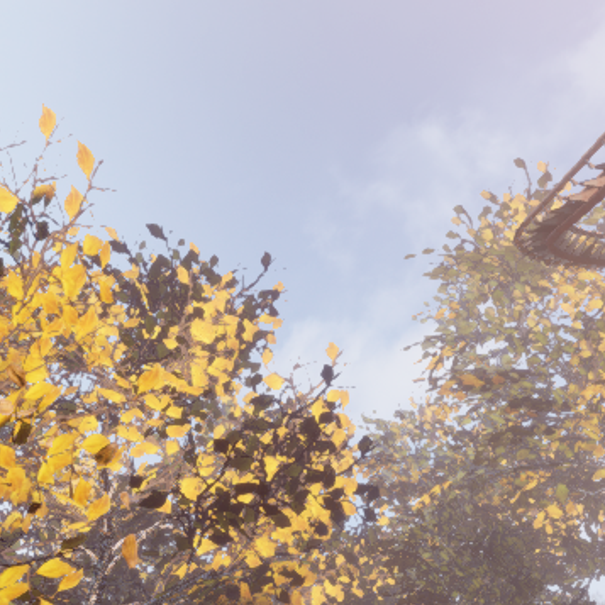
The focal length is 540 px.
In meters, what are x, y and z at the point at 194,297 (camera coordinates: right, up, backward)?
(-5.48, 0.26, -28.53)

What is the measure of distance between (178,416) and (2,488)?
1037 cm

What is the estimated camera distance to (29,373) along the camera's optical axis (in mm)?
9852

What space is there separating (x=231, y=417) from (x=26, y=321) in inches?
1494

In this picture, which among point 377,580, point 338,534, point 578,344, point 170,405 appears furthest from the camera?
point 377,580

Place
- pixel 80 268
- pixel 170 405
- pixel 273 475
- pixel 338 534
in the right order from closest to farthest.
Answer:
pixel 80 268, pixel 170 405, pixel 273 475, pixel 338 534

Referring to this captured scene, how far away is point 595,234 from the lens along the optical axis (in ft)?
87.0

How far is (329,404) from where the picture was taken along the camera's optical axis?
2521 cm

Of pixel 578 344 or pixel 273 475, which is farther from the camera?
pixel 578 344

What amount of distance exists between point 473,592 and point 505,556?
4.15m

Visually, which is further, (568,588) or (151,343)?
(568,588)

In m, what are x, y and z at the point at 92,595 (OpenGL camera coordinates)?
(-8.30, -11.74, -22.60)

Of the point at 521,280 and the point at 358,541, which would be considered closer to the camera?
the point at 521,280

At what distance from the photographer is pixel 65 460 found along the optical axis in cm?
947

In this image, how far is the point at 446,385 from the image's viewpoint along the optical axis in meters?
37.5

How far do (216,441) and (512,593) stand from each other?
26260 mm

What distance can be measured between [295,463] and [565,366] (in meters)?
33.2

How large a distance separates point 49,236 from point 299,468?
1735cm

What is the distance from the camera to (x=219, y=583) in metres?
26.2

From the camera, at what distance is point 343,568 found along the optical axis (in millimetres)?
42194

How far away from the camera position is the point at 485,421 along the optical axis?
139 feet

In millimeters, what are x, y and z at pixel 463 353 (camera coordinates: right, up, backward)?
(14766, -4630, -48311)

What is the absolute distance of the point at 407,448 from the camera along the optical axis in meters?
67.5
